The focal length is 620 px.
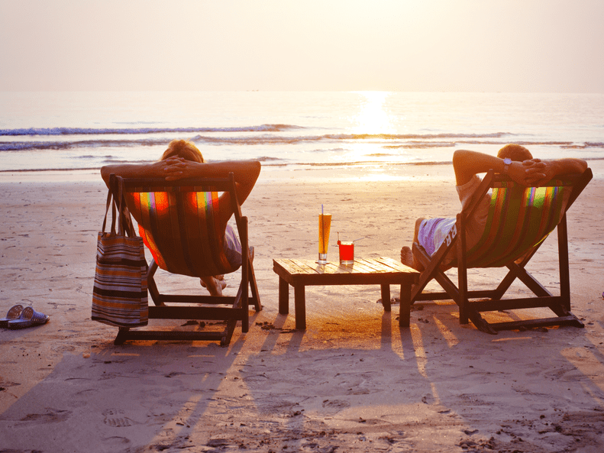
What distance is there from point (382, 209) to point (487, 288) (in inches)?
172

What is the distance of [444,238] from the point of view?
161 inches

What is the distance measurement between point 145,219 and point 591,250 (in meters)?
4.68

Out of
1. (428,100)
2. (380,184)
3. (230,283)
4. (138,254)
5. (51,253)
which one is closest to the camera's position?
(138,254)

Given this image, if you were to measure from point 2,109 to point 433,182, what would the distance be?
35297 mm

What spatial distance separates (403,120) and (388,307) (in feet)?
116

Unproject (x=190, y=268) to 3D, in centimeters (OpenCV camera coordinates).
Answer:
(-70, 27, 397)

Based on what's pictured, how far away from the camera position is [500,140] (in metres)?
28.2

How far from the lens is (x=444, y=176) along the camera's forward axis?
47.0 feet

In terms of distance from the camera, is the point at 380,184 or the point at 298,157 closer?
the point at 380,184

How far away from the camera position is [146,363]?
345 cm

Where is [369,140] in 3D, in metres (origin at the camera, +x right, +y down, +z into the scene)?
(2.96, -3.80, 27.19)

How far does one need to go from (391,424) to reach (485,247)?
165 centimetres

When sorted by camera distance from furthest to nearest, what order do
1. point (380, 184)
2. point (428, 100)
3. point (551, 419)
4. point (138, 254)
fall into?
1. point (428, 100)
2. point (380, 184)
3. point (138, 254)
4. point (551, 419)

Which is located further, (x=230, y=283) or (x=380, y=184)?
(x=380, y=184)

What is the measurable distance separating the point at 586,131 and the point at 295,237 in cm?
2998

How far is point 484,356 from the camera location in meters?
3.47

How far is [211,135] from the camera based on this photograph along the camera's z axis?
95.4 feet

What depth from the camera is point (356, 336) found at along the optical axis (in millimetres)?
3875

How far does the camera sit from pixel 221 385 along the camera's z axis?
10.2 feet

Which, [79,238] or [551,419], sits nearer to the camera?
[551,419]

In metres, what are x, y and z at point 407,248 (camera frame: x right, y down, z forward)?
(0.80, 0.17, 4.68)

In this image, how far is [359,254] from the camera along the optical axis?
6.38m
